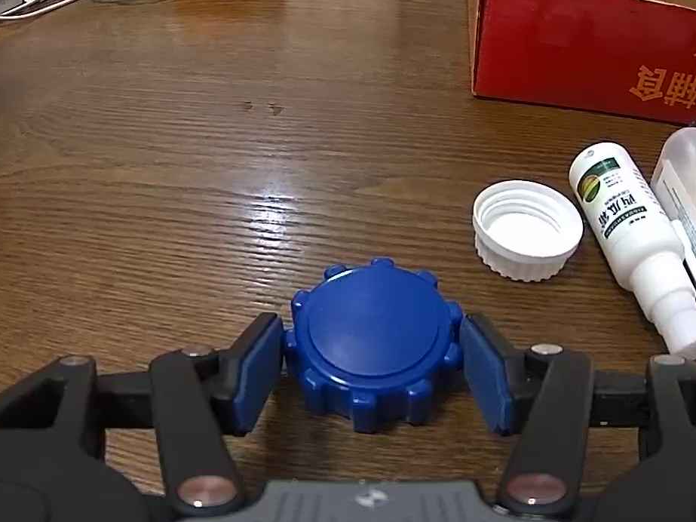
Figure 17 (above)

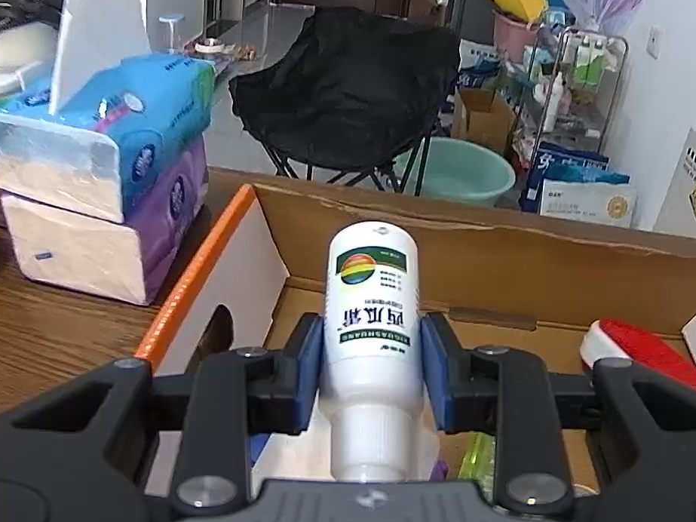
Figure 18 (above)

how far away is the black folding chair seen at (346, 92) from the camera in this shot ~159.5 cm.
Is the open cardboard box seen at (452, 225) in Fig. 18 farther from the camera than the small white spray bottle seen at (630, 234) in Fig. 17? Yep.
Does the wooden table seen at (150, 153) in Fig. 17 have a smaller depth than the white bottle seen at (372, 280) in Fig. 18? Nope.
